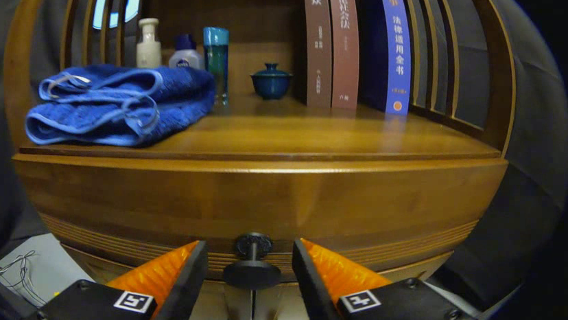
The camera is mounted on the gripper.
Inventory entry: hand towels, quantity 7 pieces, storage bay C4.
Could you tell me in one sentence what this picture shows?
A gripper with two orange-padded fingers faces a wooden cabinet whose shelf holds a folded cloth, some bottles, a small lidded pot and a few thick books.
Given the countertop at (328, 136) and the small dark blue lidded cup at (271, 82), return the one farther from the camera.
the small dark blue lidded cup
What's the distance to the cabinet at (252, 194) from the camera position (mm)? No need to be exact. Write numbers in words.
one hundred twenty-six millimetres
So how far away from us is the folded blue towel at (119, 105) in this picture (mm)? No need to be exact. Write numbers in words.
one hundred thirty-four millimetres
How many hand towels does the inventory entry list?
7 pieces
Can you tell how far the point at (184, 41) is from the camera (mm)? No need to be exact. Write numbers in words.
three hundred millimetres
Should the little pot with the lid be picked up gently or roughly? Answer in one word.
Gently
